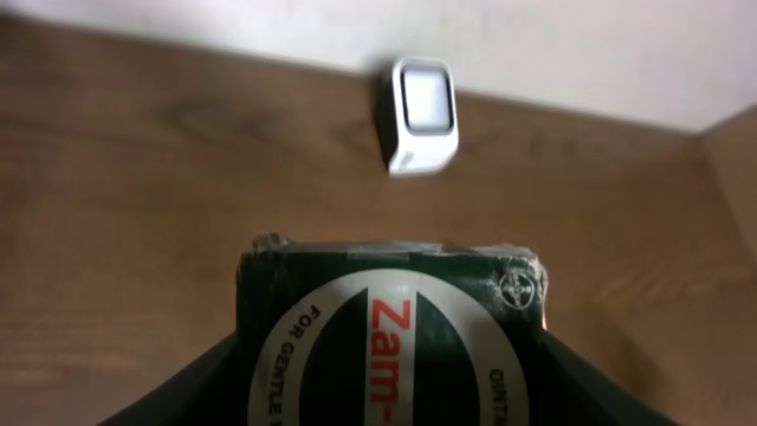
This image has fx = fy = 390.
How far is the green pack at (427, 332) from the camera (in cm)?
7.8
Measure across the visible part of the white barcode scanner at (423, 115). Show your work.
True span ≈ 10.5 cm
Edges: (375, 120), (455, 112)
Apparent span = sqrt((455 - 375)^2 + (120 - 112)^2) = 80 px
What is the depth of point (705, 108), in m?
0.761
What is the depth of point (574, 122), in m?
0.711
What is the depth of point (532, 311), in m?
0.076
